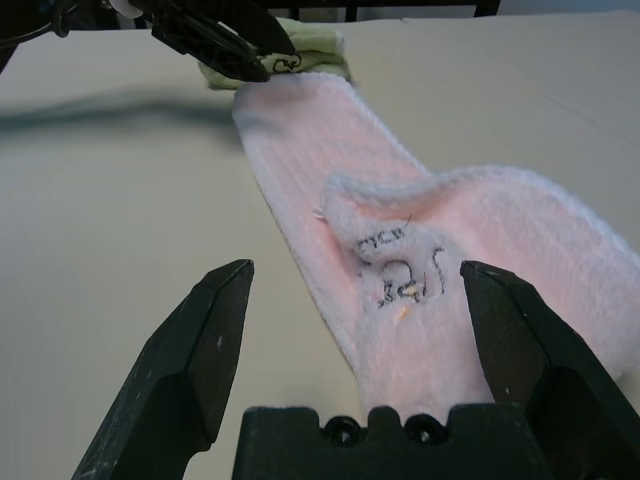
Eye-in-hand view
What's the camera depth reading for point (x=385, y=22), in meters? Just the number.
0.797
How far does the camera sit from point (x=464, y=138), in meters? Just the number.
0.398
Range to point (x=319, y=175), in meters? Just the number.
0.314
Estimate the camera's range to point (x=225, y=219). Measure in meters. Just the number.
0.274
